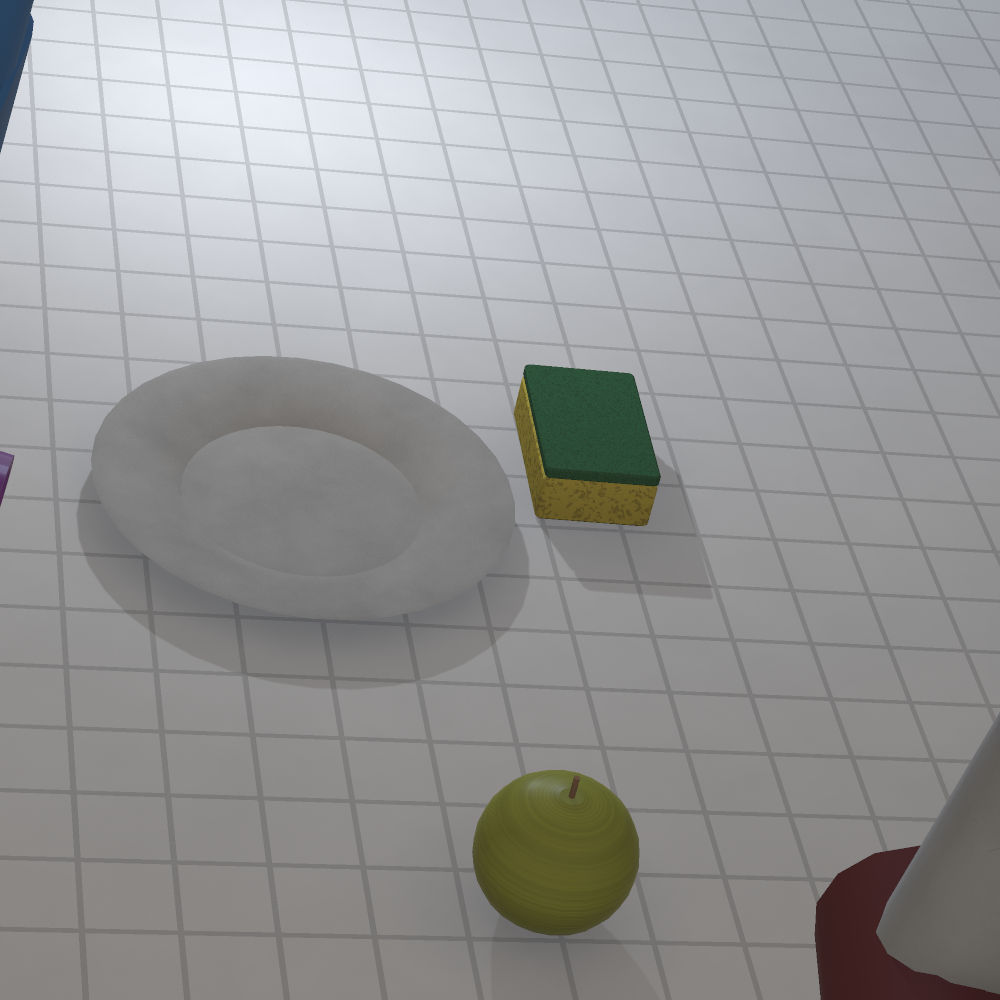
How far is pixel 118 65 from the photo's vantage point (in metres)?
1.656

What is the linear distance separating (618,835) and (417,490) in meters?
0.286

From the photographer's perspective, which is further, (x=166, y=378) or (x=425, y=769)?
(x=166, y=378)

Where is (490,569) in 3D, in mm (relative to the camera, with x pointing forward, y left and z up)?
(1333, 4, -32)

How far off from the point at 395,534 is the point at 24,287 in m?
0.249

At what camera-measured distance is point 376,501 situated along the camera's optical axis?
1.375 m

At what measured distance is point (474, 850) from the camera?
1.164 meters

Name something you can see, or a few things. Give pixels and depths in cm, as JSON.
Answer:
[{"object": "plate", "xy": [303, 488], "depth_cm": 137.2}]

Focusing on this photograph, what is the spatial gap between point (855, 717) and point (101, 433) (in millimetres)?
369

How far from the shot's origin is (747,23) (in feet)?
6.064

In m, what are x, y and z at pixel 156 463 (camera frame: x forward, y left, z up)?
(1.357, 0.159, 0.017)

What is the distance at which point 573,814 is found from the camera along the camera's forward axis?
1145 mm

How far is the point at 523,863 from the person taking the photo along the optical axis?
114.0cm

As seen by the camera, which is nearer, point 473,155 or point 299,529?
point 299,529

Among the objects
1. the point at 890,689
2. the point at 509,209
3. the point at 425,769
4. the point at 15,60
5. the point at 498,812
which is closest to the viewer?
the point at 15,60

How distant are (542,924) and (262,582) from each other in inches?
9.16

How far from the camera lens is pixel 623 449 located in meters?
1.399

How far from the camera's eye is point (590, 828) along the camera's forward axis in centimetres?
114.4
